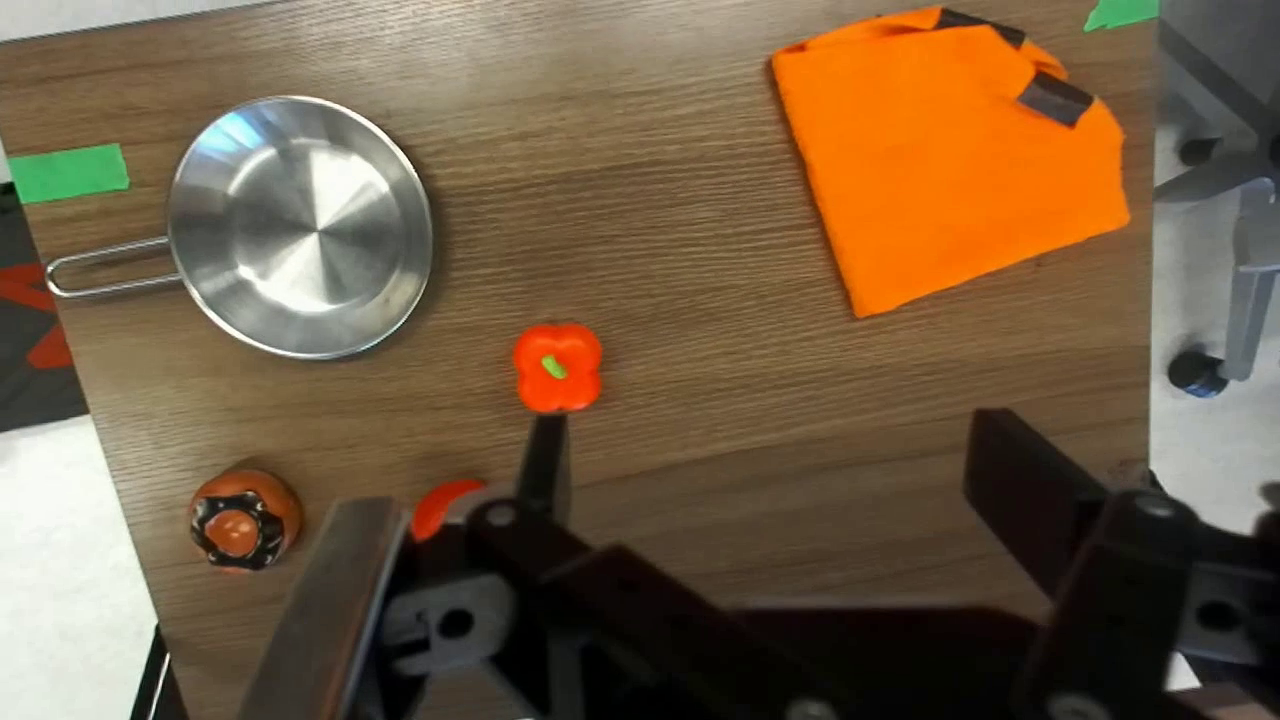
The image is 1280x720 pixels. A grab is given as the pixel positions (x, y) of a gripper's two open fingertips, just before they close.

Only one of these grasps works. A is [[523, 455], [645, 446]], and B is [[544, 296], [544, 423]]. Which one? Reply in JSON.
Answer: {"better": "B", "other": "misses"}

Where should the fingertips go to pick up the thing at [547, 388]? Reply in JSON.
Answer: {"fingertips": [[493, 361], [620, 360]]}

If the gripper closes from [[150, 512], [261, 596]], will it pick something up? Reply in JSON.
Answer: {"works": false, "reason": "slips"}

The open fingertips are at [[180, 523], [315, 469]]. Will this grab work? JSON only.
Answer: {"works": true}

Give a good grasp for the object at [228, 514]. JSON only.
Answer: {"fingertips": [[198, 464], [306, 553]]}

